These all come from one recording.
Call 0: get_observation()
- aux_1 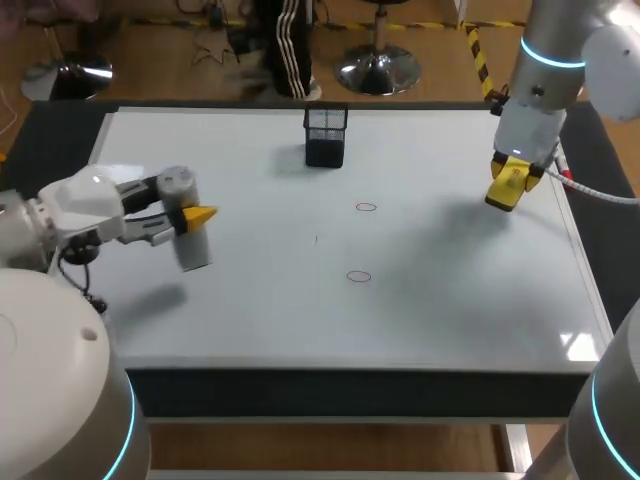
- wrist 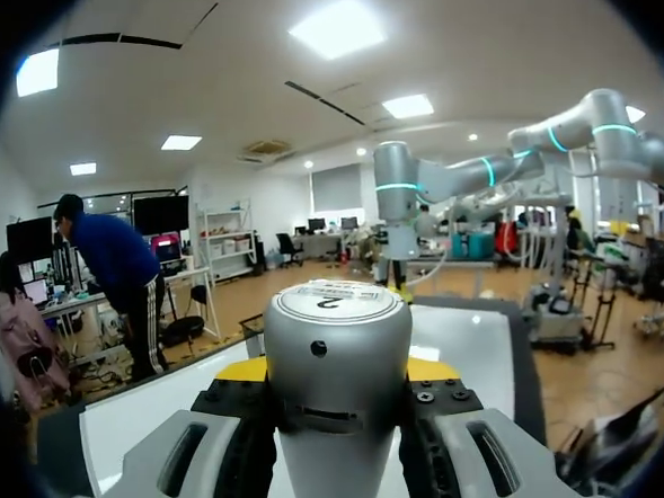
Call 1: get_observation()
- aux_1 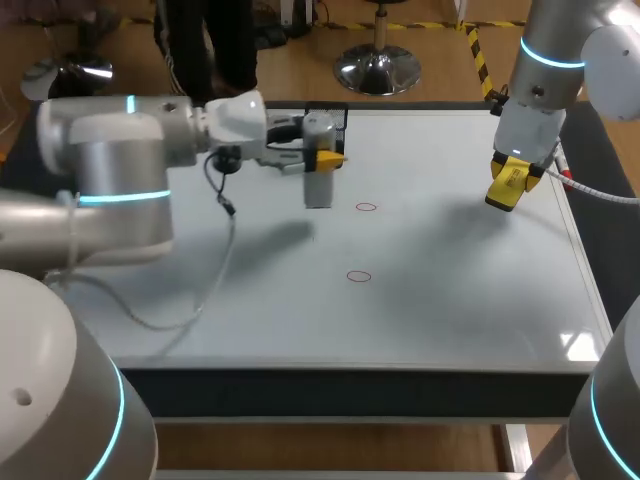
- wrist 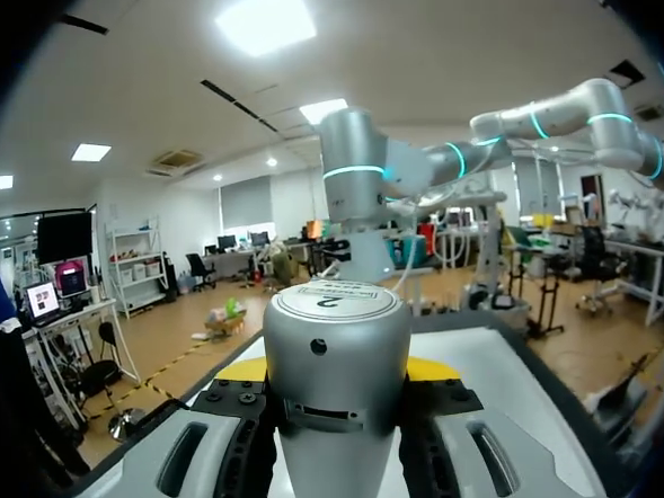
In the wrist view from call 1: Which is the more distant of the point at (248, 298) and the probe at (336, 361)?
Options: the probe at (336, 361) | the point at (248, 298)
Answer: the point at (248, 298)
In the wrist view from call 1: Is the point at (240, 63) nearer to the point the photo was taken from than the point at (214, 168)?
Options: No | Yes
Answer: Yes
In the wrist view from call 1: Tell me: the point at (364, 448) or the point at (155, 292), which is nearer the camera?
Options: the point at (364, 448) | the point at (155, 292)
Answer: the point at (364, 448)
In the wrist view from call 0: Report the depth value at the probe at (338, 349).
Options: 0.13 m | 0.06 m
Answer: 0.06 m
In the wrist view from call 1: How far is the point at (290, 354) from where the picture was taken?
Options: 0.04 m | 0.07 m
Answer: 0.07 m
